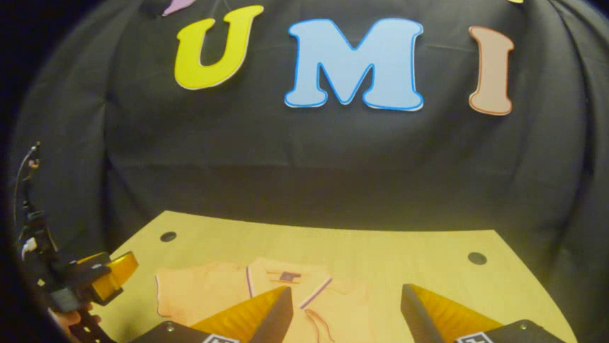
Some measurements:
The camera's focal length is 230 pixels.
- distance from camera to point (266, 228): 23 in
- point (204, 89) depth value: 23 in
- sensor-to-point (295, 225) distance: 25 in
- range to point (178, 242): 20 in
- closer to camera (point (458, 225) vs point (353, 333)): point (353, 333)
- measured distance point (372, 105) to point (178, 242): 25 in
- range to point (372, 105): 20 in
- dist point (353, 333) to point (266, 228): 15 in
